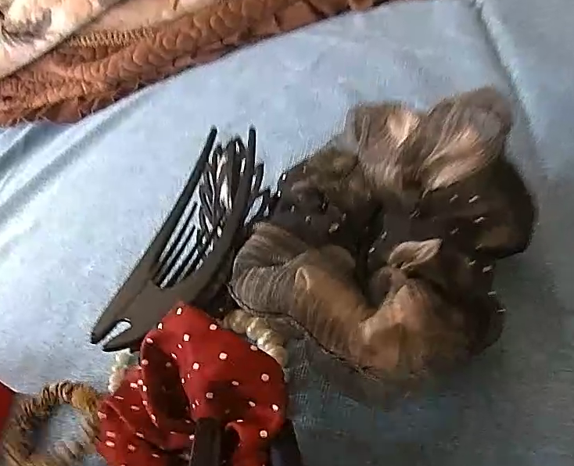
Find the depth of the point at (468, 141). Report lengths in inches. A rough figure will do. about 5 inches
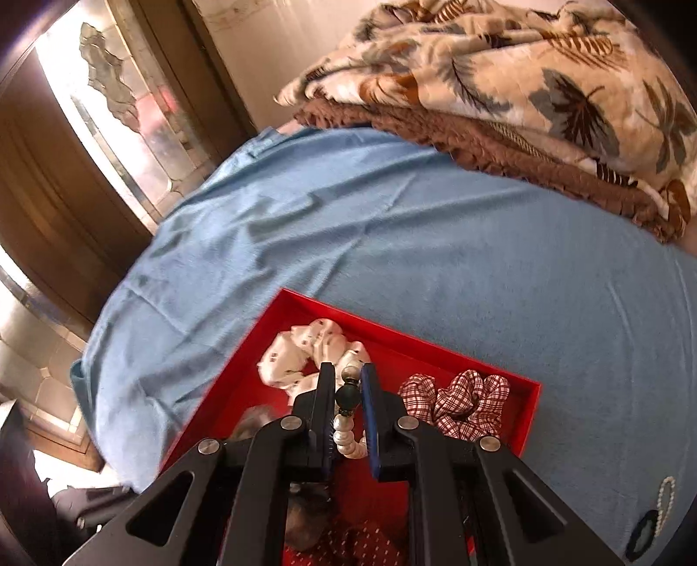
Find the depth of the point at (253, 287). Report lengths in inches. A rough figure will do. about 12 inches
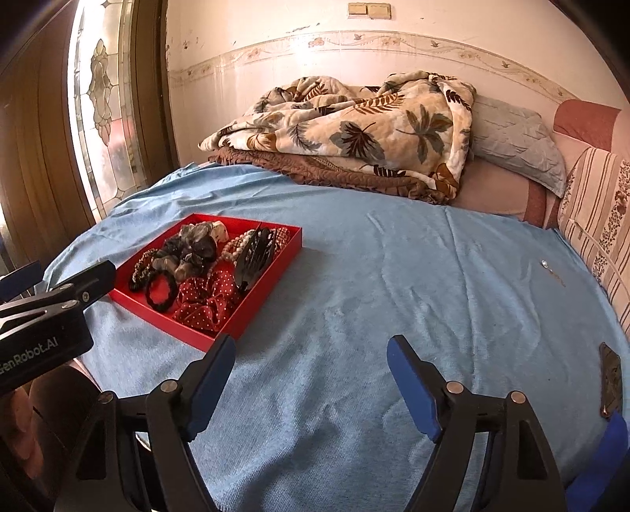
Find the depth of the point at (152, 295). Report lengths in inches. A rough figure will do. about 12 inches
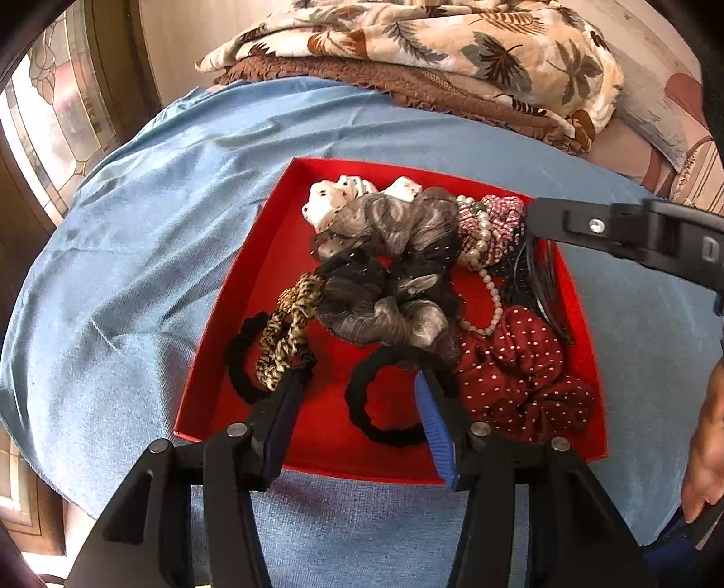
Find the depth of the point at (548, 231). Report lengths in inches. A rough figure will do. about 4 inches
